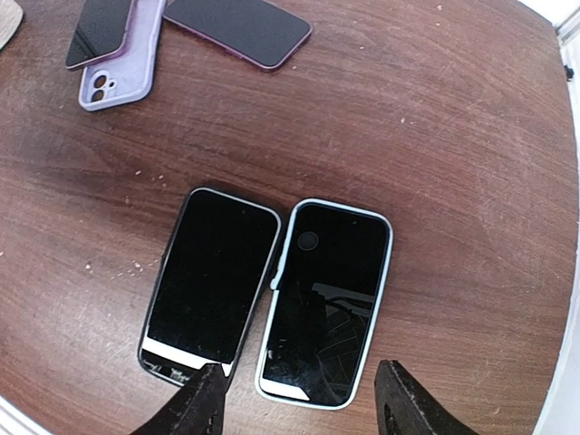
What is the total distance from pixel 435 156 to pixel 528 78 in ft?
0.67

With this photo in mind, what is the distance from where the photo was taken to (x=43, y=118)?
232mm

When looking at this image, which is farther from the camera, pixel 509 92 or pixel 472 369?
pixel 509 92

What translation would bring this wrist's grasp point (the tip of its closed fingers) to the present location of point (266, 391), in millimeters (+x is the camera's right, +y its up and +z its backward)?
(-22, -73, -105)

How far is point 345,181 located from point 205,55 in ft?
0.57

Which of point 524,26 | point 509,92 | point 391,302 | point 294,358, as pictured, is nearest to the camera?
point 294,358

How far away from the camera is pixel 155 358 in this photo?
0.644 ft

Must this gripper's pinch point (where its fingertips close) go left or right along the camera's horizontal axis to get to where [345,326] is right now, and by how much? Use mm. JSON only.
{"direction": "right", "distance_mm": 35}

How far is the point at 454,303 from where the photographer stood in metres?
0.23

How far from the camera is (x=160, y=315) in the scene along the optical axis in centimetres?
20.2

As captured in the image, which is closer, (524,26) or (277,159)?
(277,159)

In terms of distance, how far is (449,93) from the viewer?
260 millimetres

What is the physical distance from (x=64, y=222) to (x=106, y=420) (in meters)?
0.18

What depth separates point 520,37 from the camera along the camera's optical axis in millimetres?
290

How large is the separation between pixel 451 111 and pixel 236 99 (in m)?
0.20

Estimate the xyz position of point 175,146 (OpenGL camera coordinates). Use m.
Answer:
(-0.097, 0.056, -0.234)

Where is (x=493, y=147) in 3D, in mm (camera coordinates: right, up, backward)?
(195, 67, -253)

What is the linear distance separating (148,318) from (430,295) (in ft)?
0.72

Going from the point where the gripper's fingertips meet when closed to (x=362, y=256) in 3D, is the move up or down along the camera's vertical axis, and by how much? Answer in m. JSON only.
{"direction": "up", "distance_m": 0.026}

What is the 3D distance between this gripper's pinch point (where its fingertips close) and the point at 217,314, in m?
0.13

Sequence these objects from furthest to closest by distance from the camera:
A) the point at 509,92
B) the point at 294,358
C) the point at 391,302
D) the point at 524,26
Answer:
the point at 524,26 → the point at 509,92 → the point at 391,302 → the point at 294,358

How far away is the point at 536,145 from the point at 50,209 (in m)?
0.50

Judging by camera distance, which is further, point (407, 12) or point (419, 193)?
point (407, 12)

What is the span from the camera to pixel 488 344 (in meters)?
0.22

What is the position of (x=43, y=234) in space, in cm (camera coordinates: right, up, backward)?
(-22.9, -1.7, -21.4)

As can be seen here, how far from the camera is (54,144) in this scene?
0.23 m

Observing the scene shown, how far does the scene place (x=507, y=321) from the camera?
22.5 centimetres
